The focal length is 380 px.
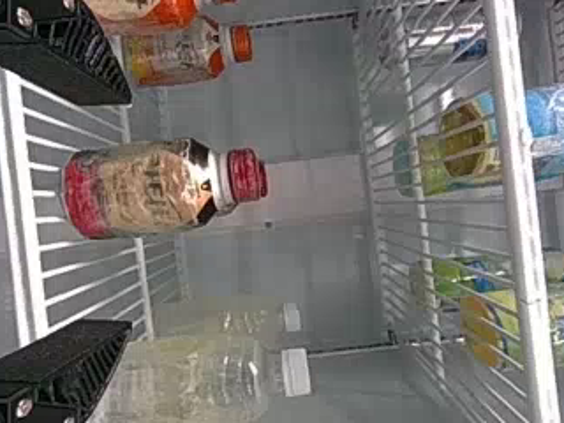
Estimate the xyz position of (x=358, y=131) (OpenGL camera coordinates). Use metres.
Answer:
(0.109, 0.115, -0.550)

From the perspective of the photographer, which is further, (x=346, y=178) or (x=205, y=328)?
(x=346, y=178)

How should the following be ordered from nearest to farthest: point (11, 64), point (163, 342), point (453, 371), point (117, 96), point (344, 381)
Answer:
point (11, 64) < point (117, 96) < point (163, 342) < point (453, 371) < point (344, 381)

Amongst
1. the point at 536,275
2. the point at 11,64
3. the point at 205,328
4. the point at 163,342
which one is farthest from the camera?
the point at 205,328

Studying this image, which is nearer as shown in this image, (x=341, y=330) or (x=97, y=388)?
(x=97, y=388)

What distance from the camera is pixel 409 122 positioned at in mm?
372

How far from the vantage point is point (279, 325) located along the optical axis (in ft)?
1.365

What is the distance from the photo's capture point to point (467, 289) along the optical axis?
295 mm

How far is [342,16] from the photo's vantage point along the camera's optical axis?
1.727 feet

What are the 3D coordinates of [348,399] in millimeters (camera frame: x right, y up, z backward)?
(66, -190, -387)

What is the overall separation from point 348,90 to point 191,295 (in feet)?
1.214

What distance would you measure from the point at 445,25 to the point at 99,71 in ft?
1.232

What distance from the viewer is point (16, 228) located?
21.2 cm

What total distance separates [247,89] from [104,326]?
45.0cm

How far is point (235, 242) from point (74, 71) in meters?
0.422

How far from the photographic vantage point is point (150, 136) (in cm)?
50.3

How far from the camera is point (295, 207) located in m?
0.550

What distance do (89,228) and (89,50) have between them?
5.79 inches

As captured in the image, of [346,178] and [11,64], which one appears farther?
[346,178]

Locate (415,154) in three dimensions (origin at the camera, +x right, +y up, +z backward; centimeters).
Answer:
(12.9, 5.6, -37.4)

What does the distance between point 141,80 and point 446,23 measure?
0.326 metres

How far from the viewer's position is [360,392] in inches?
15.94

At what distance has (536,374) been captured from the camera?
21.2 centimetres
